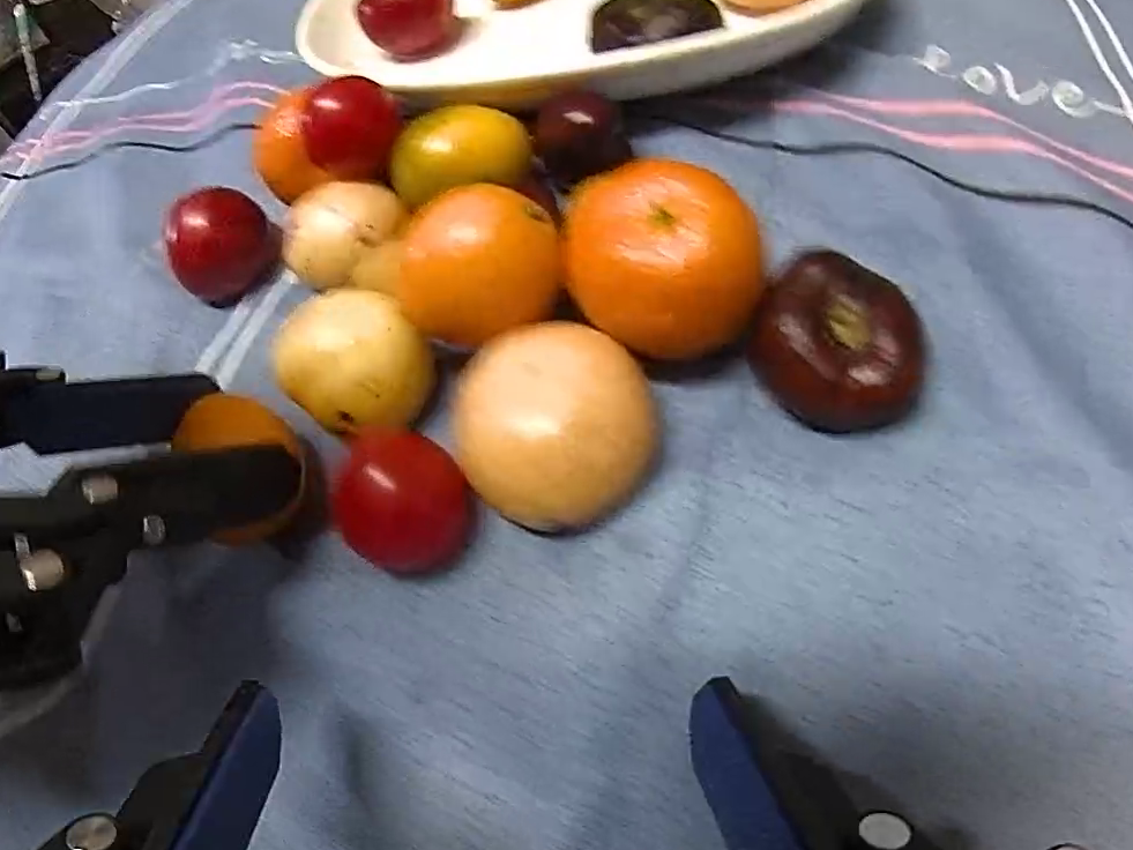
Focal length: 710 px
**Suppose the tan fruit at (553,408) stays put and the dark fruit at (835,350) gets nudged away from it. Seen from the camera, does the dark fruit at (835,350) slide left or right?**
Right

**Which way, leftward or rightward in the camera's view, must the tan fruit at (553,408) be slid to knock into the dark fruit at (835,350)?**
Rightward

